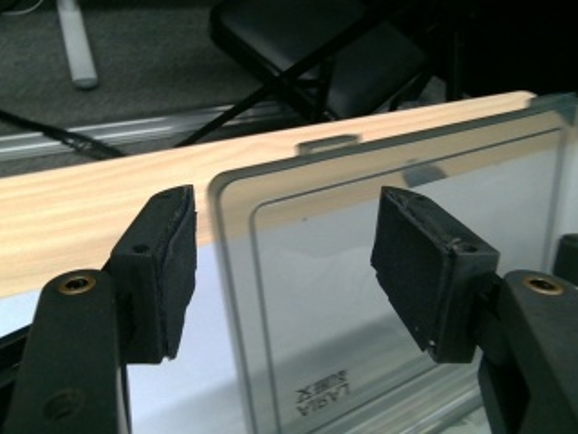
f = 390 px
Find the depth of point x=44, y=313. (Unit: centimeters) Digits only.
6.1
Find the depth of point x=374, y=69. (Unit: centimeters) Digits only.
82.1
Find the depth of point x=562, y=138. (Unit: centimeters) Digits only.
20.3
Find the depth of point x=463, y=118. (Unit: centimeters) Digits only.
43.7
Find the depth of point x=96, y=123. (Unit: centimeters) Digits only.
108.1
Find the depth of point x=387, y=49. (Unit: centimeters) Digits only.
87.5
